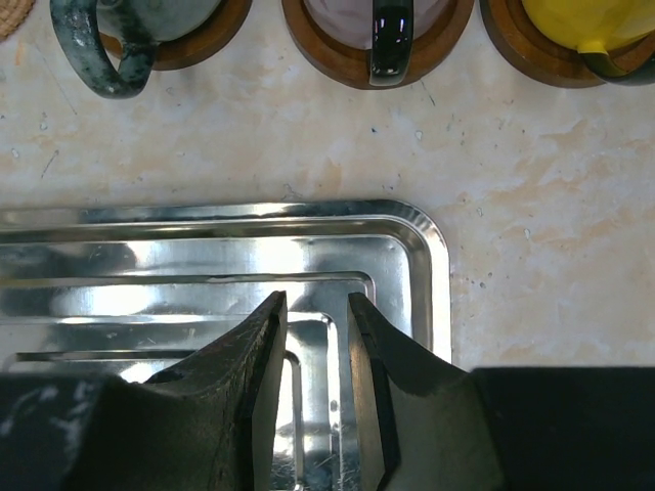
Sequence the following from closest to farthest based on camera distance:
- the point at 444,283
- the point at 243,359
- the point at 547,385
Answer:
the point at 547,385
the point at 243,359
the point at 444,283

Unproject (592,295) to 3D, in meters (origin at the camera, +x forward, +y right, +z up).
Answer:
(0.228, 0.152, -0.027)

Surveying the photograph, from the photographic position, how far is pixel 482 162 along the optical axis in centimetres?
23.0

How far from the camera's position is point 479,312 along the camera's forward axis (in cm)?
23.0

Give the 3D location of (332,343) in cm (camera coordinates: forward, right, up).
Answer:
(23.1, 0.3, -5.4)

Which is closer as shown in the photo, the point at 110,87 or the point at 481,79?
the point at 110,87

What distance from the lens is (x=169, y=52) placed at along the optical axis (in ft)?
0.741

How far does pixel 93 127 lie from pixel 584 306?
306 millimetres

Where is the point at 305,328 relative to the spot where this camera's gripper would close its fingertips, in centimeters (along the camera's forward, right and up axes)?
(8.3, -0.9, -2.6)

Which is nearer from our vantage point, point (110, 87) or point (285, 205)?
point (110, 87)

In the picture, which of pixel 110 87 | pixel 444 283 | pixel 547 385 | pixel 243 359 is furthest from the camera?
pixel 444 283

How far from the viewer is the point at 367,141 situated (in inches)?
9.13

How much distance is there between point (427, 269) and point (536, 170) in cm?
8.7

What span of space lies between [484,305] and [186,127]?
7.95 inches

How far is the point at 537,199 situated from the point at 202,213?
0.192 m

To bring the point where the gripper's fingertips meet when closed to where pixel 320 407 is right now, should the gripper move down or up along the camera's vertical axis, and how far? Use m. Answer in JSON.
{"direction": "down", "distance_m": 0.072}

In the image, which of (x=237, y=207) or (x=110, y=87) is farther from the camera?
(x=237, y=207)

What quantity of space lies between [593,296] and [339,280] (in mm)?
146

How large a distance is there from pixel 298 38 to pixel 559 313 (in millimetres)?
216

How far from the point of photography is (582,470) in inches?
1.18

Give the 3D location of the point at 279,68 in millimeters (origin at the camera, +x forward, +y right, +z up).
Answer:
(233, -28, 106)

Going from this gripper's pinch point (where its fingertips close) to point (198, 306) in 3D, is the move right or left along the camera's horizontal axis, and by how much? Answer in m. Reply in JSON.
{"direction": "left", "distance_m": 0.072}

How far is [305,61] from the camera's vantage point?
0.233m

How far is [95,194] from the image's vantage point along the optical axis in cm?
23.6

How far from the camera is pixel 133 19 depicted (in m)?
0.181

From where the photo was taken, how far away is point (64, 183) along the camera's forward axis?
23.6cm

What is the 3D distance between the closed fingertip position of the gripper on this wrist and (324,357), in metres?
0.093
